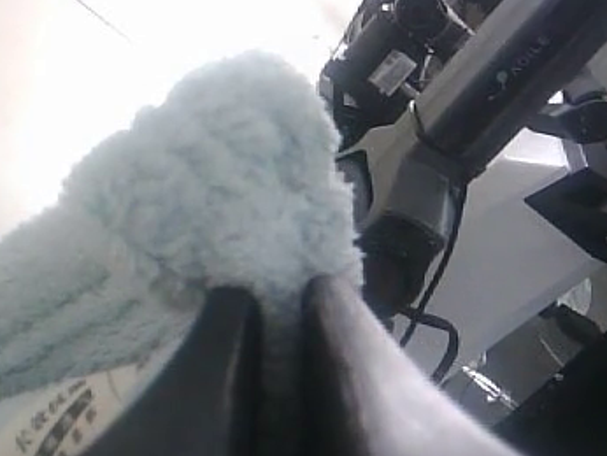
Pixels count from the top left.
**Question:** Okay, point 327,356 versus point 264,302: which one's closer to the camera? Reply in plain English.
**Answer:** Comparing how far point 327,356 and point 264,302 are from the camera, the nearer is point 327,356.

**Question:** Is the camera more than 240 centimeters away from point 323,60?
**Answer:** no

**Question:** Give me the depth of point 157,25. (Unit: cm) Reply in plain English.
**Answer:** Point 157,25 lies at roughly 91.5 centimeters from the camera.

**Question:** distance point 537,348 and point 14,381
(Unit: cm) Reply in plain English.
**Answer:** The estimated distance from point 14,381 to point 537,348 is 321.3 centimeters.

